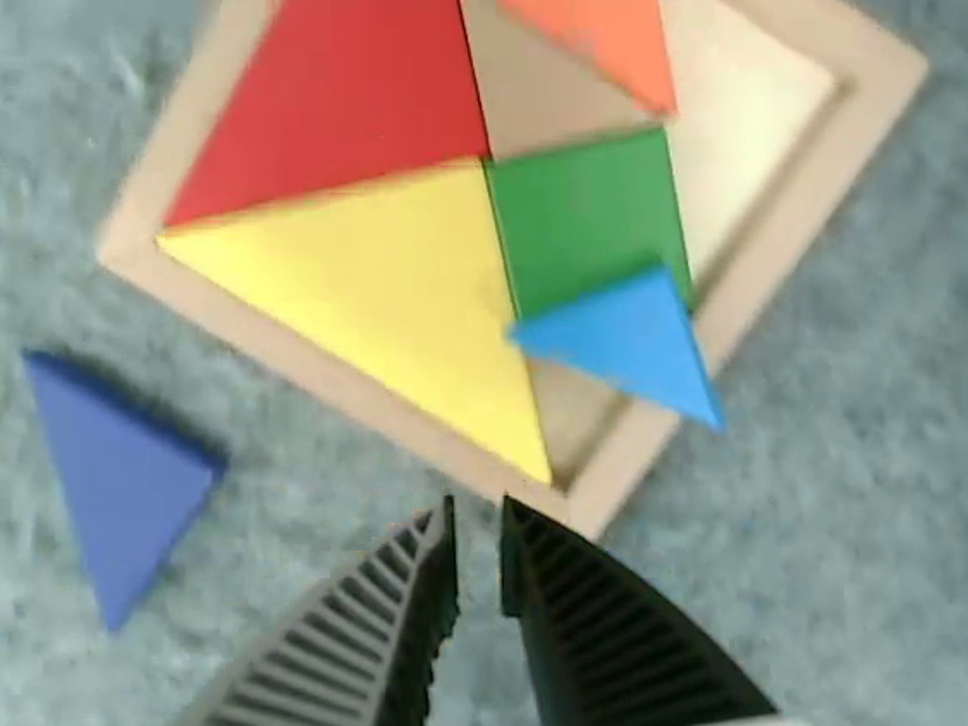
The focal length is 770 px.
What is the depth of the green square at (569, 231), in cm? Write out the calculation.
Actual size ≈ 3.5 cm
Endpoints: (500, 243), (678, 213)
Size in the image = √((678 - 500)² + (243 - 213)²) = 181 px
Distance = focal length · actual size / size in the image = 770 · 3.5 / 181 = 14.9 cm
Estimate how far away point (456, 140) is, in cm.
15.0
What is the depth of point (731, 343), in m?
0.156
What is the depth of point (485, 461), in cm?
16.3
